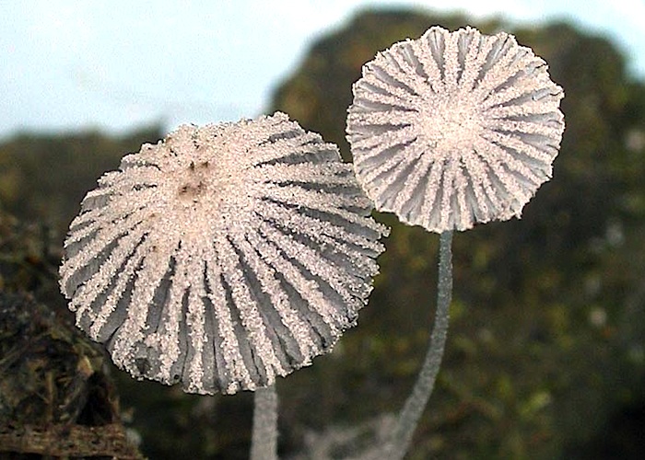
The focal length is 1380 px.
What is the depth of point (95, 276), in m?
0.054
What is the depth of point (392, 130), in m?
0.052
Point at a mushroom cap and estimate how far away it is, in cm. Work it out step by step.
Pixel: (223, 256)
Edges: (71, 303), (369, 209)
Size in pixels = √((369 − 71)² + (303 − 209)²) = 312 px
True size ≈ 1.2 cm
Depth = focal length × true size ÷ size in pixels = 1380 × 1.2 ÷ 312 = 5.3 cm
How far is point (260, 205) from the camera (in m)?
0.053
